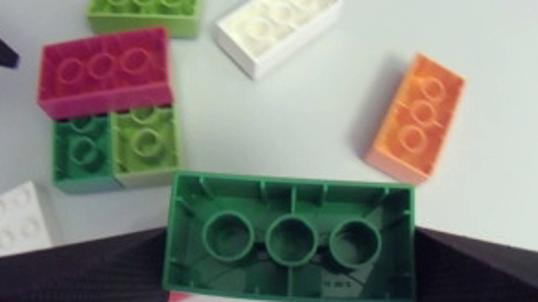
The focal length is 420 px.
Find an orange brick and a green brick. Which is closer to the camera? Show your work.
Orange brick: at (411, 133), depth: about 20.1 cm
Green brick: at (280, 240), depth: about 10.7 cm
Depths: 10.7 < 20.1
Closer to the camera: green brick
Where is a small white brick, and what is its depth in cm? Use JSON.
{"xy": [271, 26], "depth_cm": 21.4}
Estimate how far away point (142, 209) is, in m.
0.191
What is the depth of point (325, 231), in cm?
11.2
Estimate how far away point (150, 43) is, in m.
0.183
